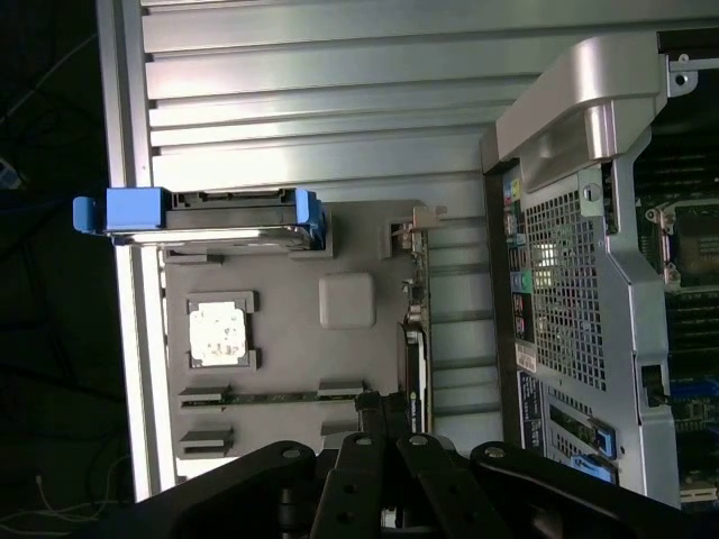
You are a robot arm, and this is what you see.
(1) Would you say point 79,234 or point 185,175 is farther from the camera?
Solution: point 79,234
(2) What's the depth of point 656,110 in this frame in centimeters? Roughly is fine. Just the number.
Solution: 21
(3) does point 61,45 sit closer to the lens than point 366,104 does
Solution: No.
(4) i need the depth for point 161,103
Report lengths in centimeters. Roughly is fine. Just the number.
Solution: 37
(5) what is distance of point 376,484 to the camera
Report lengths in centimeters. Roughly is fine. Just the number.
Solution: 9
